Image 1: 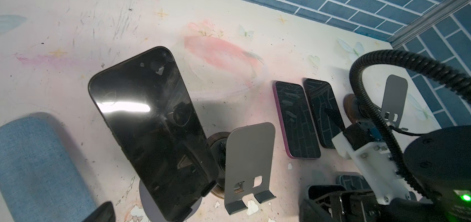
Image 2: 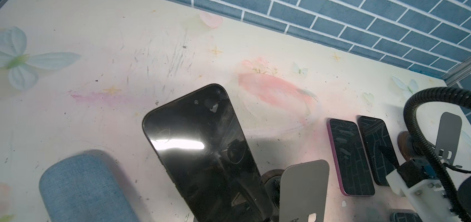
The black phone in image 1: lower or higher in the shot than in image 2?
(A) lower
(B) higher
B

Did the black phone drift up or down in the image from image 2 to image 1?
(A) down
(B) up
B

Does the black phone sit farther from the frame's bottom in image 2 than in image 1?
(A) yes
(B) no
B

